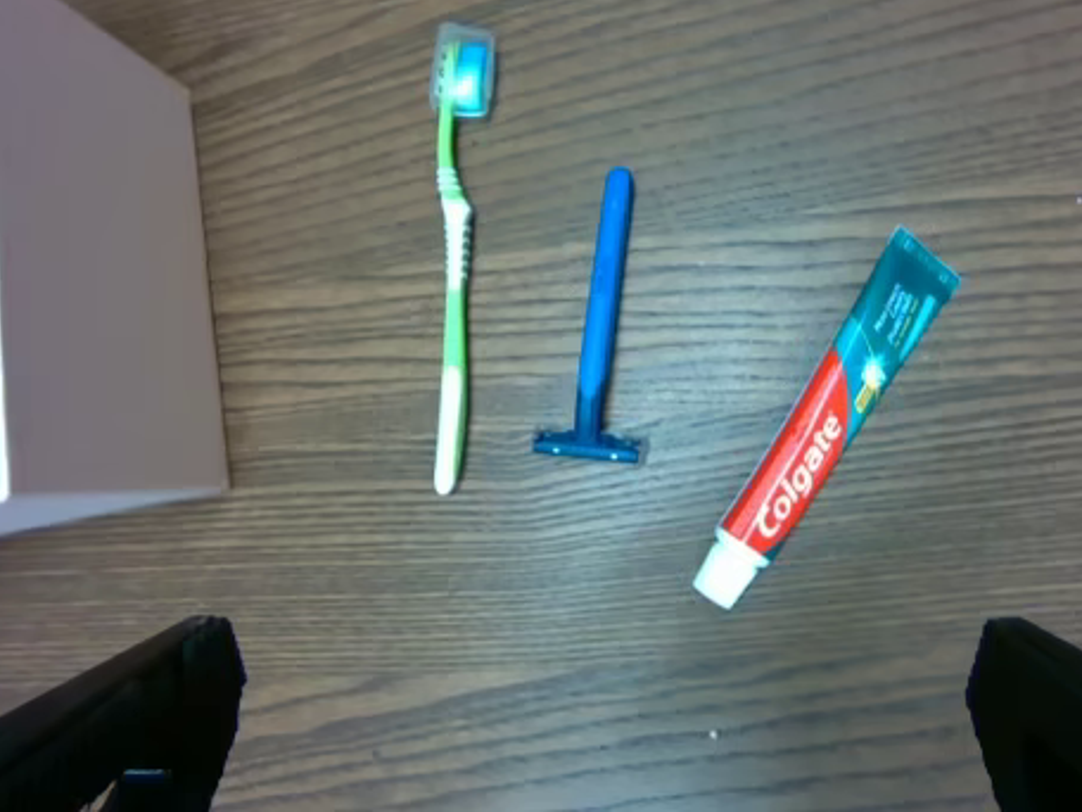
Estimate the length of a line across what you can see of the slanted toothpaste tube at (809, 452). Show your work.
Actual size ≈ 14.5 cm
Edges: (719, 604), (930, 251)
Apparent size = √((930 − 719)² + (604 − 251)²) = 411 px
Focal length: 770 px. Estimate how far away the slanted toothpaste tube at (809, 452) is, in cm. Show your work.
Distance from the camera = focal length × actual size / apparent size = 770 × 14.5 / 411 = 27.2 cm
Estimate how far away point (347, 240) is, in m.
0.328
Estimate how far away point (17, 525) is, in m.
0.290
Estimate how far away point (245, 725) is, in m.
0.310
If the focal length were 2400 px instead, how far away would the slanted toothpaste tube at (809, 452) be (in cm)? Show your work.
Distance from the camera = focal length × actual size / apparent size = 2400 × 14.5 / 411 = 84.7 cm
